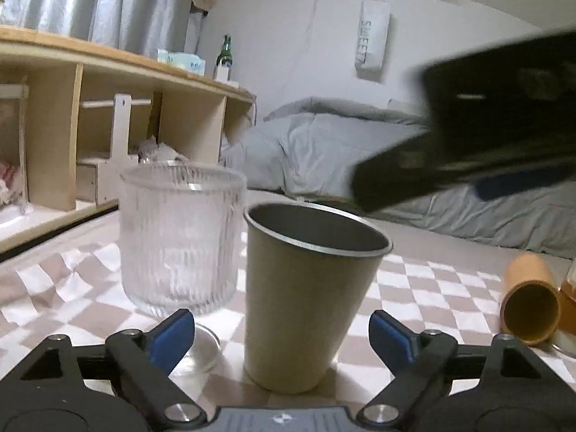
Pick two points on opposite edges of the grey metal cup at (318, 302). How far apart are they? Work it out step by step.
Real size ≈ 11.4 cm
Endpoints: (318, 207), (318, 383)
Size in the image = 383 - 207 = 176 px
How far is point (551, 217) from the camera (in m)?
0.92
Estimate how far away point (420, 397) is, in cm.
6.6
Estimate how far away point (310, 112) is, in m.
1.23
